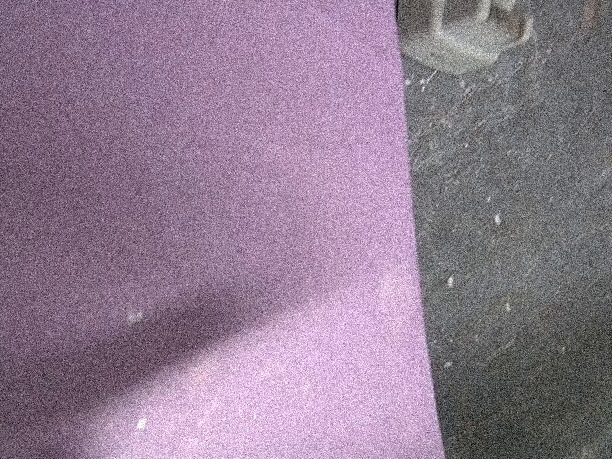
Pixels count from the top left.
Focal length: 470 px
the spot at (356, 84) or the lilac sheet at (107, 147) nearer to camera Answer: lilac sheet at (107, 147)
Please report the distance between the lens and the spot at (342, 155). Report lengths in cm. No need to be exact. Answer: 13
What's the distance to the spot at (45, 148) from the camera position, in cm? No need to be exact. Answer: 9
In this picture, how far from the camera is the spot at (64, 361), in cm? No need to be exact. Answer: 10
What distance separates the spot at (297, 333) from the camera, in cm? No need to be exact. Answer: 13
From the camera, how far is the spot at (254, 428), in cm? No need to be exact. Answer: 13
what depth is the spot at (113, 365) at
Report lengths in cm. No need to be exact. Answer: 11
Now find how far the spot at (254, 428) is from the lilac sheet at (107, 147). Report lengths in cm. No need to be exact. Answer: 8
